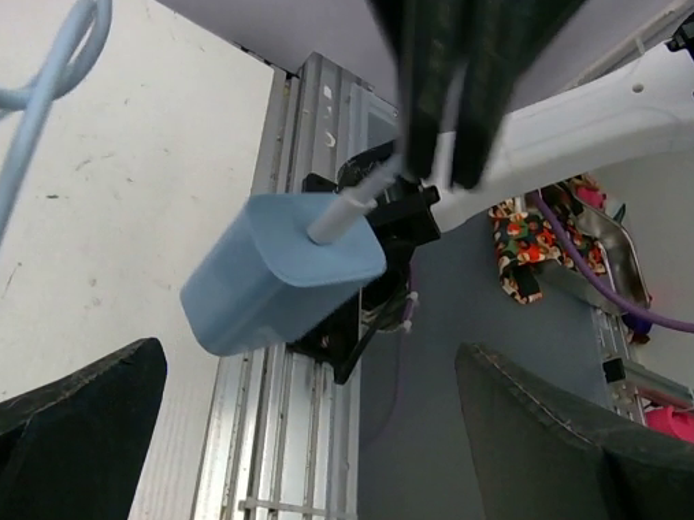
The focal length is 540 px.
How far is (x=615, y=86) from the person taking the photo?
36.5 cm

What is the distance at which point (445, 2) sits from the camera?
2.84 inches

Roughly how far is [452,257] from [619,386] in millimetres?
321

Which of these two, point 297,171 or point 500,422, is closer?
point 500,422

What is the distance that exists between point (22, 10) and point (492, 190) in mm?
420

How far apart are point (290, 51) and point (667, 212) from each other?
7.479 feet

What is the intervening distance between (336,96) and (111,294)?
1.289ft

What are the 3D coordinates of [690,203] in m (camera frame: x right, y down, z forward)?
(1.458, -0.239, 2.333)

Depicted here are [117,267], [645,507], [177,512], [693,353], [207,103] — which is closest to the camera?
[645,507]

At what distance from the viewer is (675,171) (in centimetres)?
243.8

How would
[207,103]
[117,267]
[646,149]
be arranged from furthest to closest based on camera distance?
[207,103] → [117,267] → [646,149]

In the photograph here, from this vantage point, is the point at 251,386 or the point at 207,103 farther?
the point at 207,103

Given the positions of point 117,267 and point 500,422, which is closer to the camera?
point 500,422

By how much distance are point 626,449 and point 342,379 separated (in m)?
0.399

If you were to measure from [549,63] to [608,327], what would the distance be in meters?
0.397

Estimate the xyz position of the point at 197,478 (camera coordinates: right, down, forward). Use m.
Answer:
(-0.105, 0.154, 0.366)

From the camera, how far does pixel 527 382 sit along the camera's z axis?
0.109m

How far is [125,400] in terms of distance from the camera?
12.1 centimetres

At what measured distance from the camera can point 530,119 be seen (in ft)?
1.241

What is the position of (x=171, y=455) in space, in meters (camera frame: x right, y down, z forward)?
(-0.122, 0.136, 0.361)

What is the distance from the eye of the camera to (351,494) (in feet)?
1.405

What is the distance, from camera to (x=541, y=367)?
2.195ft

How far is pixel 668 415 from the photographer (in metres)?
0.785
